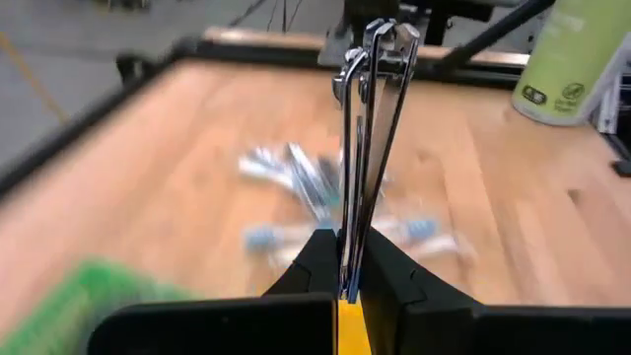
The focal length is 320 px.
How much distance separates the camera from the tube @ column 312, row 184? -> Approximately 0.357 m.
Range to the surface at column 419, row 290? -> I'd estimate 0.063 m.
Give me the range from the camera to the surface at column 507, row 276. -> It's roughly 0.290 m from the lens.
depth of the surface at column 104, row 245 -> Its depth is about 0.311 m.
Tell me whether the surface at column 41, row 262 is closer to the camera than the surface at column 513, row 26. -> yes
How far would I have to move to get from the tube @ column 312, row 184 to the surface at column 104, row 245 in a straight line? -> That's roughly 0.217 m.
